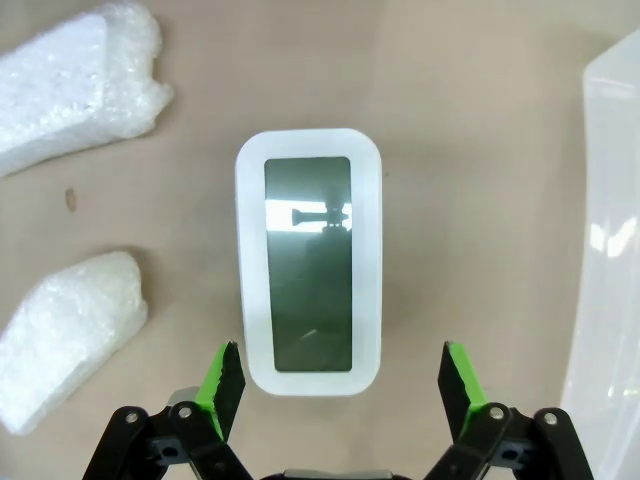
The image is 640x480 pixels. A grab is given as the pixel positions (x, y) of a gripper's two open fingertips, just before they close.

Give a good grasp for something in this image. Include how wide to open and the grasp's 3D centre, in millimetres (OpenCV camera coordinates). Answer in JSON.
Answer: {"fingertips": [[233, 262], [394, 259]], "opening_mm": 90, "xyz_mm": [-4, 7, 199]}

